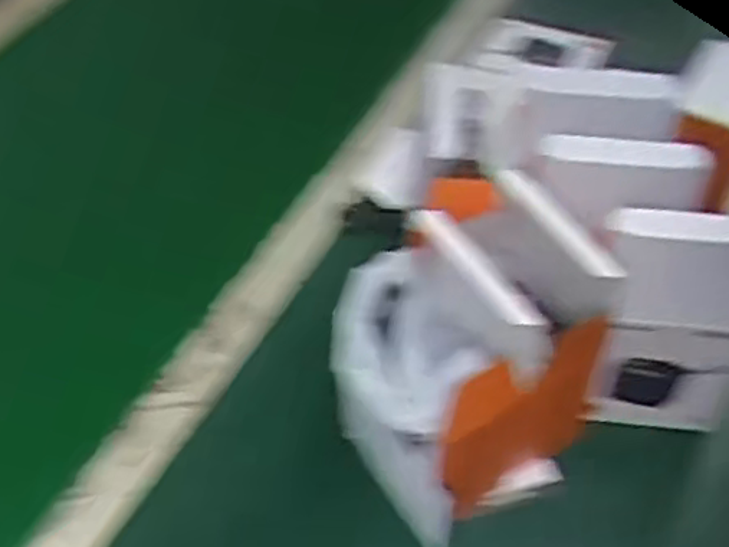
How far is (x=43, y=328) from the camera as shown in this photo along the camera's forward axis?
2.594 feet

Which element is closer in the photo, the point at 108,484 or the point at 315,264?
the point at 108,484

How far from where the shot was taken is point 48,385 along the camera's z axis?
0.84 m

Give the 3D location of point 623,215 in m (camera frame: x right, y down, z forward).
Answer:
(0.146, -0.033, 0.502)

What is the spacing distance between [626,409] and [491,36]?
0.34 m

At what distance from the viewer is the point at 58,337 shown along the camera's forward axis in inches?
31.58

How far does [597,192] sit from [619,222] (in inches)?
1.98

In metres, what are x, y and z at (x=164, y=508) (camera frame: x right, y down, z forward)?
(-0.128, 0.151, 0.569)

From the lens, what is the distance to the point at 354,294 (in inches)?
19.91

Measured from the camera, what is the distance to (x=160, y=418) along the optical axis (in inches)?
23.96

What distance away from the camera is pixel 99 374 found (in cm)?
85.0

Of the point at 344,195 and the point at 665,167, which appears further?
the point at 344,195

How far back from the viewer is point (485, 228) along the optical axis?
0.55 metres

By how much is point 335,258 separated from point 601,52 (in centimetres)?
29.4

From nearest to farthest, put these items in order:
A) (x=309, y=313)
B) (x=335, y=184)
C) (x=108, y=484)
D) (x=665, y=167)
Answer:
(x=665, y=167)
(x=108, y=484)
(x=309, y=313)
(x=335, y=184)

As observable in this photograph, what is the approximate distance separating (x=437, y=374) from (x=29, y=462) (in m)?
0.57

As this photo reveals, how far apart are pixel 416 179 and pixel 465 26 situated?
26.0cm

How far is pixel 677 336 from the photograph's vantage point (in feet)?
1.75

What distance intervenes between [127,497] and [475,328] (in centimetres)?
25.3

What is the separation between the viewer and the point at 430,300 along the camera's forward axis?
51.2 centimetres

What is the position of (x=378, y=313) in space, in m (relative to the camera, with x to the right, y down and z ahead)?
(0.008, 0.023, 0.517)

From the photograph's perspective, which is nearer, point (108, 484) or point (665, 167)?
point (665, 167)

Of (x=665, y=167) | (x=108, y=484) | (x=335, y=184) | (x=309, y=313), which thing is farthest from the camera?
(x=335, y=184)
